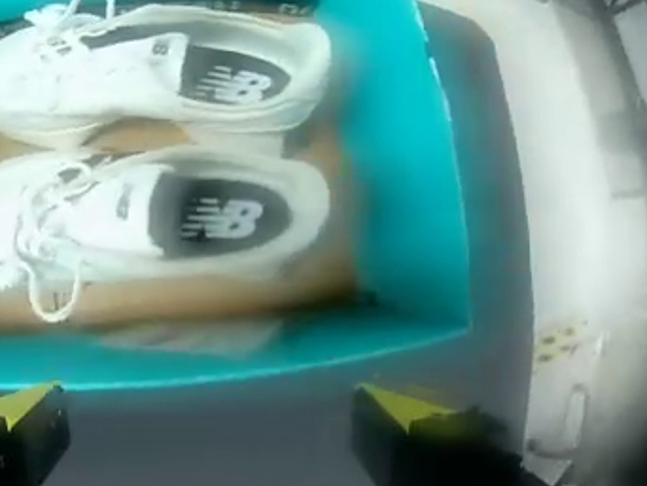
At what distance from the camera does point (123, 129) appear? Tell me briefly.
About 0.285 m from the camera.
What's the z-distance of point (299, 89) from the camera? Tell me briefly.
Looks like 0.230 m.
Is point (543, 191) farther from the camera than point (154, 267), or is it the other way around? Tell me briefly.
My answer is point (543, 191).
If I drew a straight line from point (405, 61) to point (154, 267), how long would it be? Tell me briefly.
About 0.199 m, straight-line.
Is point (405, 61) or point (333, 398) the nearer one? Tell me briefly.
The closer one is point (405, 61).
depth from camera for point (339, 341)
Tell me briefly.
Looks like 0.216 m.
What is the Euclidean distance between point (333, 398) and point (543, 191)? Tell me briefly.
About 1.529 m.
